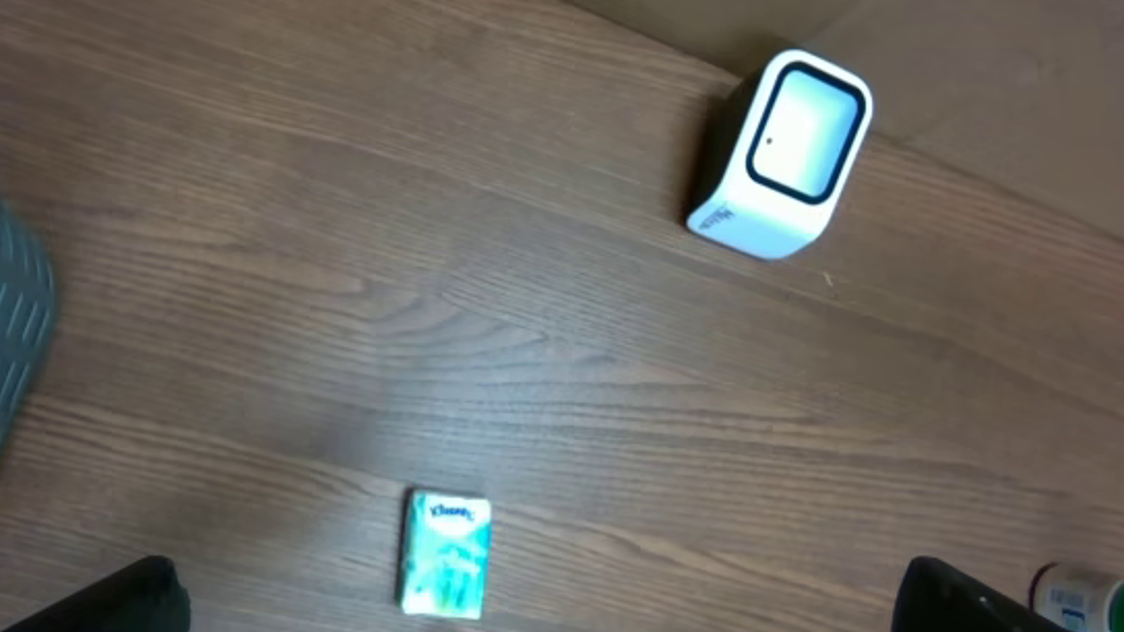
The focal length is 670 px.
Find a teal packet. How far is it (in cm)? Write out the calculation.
Position in the image: (447, 542)
Opposite edges: (441, 617), (451, 497)
Size in the image = √((451 - 441)² + (617 - 497)²) = 120 px
Actual size ≈ 7.4 cm
Depth = focal length · actual size / size in the image = 670 · 7.4 / 120 = 41.3 cm
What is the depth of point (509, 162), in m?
0.48
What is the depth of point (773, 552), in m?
0.51
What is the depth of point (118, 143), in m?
0.42
